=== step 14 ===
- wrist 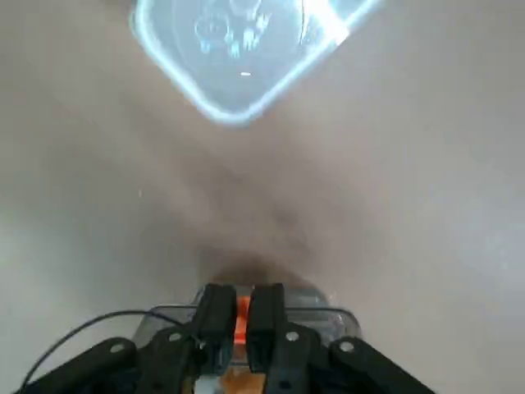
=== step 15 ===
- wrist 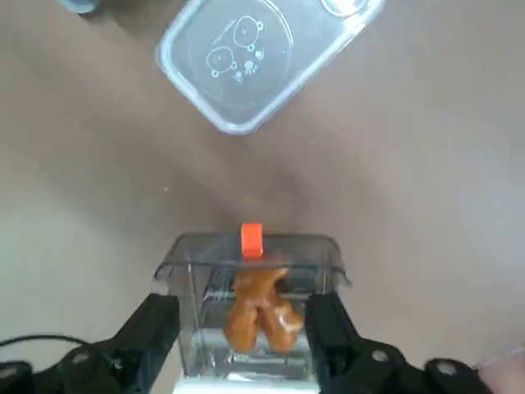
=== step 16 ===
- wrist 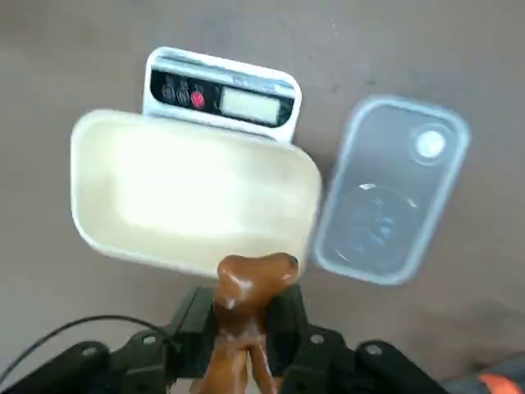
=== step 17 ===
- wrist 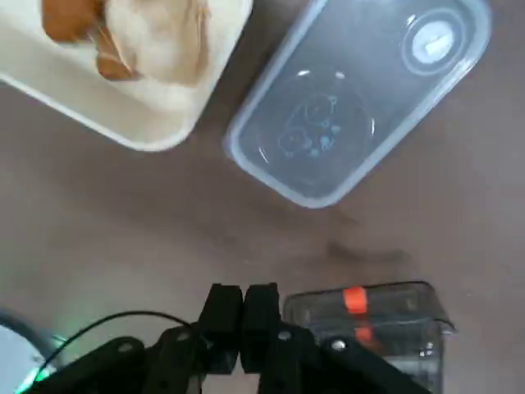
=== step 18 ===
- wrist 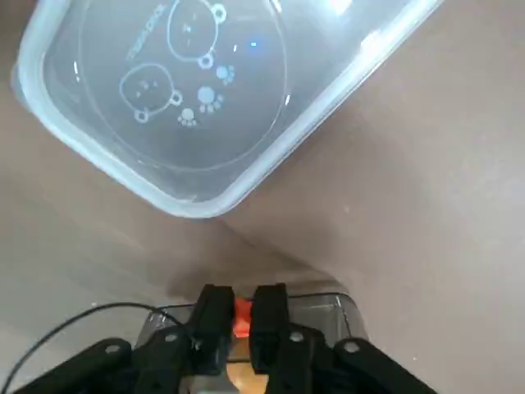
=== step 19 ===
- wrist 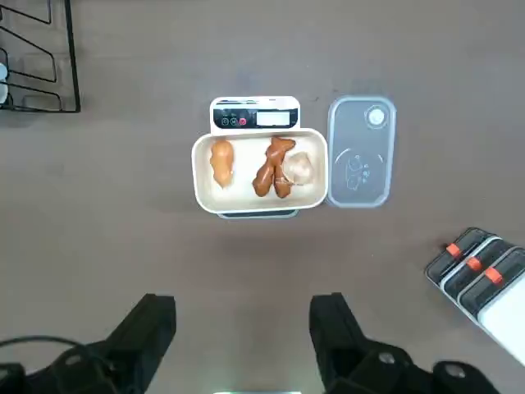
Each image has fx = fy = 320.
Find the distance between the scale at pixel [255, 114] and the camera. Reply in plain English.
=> Looks like 20.6 inches.
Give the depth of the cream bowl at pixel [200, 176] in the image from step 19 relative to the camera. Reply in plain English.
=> The depth is 19.1 inches.
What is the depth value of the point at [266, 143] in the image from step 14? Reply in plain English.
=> 10.1 inches or so.
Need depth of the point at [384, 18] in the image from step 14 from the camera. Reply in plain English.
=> The depth is 8.6 inches.
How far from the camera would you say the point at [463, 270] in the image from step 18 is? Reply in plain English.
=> Its depth is about 7.5 inches.
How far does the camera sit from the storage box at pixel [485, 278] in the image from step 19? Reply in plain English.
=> Roughly 19.3 inches.
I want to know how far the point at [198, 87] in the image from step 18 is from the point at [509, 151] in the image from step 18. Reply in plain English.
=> Approximately 6.0 inches.
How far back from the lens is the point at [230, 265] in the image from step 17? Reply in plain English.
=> Around 13.6 inches.
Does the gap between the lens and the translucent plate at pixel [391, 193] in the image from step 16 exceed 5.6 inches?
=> Yes
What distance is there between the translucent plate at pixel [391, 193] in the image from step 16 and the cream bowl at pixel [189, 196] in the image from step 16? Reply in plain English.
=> Around 8.0 inches, point to point.
